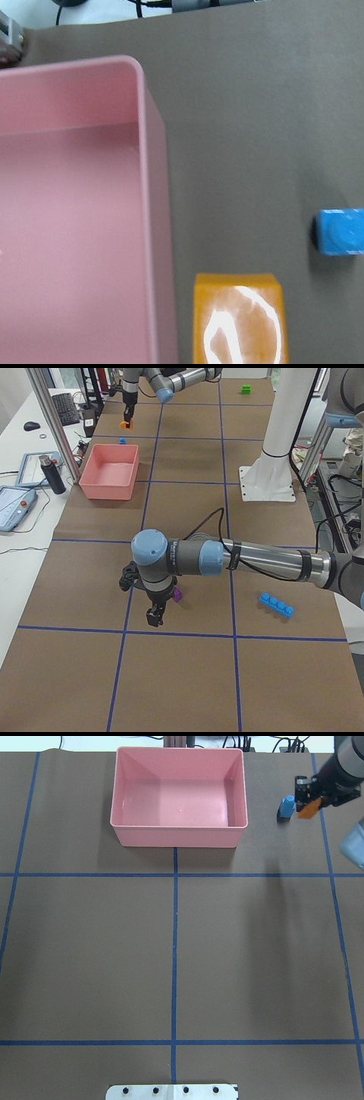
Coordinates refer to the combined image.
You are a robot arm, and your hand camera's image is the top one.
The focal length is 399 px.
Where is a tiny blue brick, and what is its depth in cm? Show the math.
Pixel: (343, 231)
Edge pixels: (343, 210), (345, 254)
Apparent size = √((345 - 343)² + (254 - 210)²) = 44 px
Actual size ≈ 3.1 cm
Depth = focal length · actual size / apparent size = 399 · 3.1 / 44 = 28.1 cm
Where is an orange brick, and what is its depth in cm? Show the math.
Pixel: (238, 327)
Edge pixels: (193, 328), (285, 328)
Apparent size = 285 - 193 = 92 px
Actual size ≈ 3.1 cm
Depth = focal length · actual size / apparent size = 399 · 3.1 / 92 = 13.4 cm
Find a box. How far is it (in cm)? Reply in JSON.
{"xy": [144, 186], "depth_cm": 24.2}
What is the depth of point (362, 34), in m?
0.347
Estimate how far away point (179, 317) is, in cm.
32.5
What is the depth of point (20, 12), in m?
0.521
